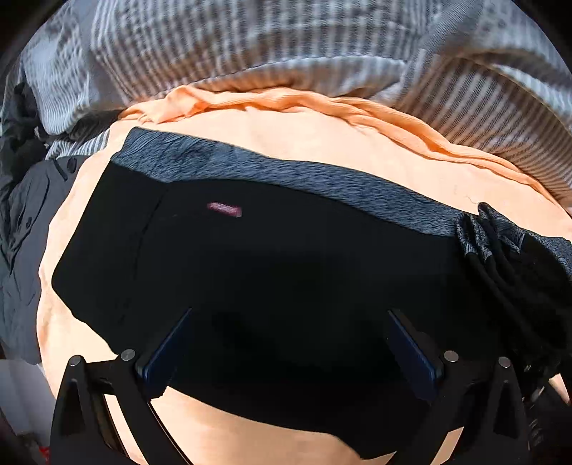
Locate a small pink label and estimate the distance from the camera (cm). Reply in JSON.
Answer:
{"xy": [225, 210], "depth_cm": 14.5}

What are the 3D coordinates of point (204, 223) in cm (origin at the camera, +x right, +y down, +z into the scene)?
(-5.6, -1.3, 14.2)

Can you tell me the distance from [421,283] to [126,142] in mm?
287

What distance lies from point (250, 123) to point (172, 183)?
94 mm

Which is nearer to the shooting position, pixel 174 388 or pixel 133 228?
pixel 174 388

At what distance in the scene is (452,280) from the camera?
137 mm

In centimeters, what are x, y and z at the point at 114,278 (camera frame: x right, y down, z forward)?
(-13.7, 2.9, 13.5)

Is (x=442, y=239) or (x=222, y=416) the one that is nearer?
(x=222, y=416)

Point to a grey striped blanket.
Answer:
(250, 46)

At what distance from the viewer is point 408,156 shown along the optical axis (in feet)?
0.642

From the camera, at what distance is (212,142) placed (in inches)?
6.35

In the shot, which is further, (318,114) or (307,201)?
(318,114)

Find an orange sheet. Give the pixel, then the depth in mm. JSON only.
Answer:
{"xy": [286, 133], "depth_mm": 188}

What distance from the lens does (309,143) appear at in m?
0.186

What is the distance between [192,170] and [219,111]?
0.290 ft

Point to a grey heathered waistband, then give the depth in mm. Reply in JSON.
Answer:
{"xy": [286, 175], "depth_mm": 150}

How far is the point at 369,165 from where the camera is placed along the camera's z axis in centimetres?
18.7

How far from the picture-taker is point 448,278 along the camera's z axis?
0.138 meters

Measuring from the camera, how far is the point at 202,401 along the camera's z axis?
113 mm

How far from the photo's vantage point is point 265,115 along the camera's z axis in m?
0.192

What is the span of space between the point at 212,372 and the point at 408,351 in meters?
0.111
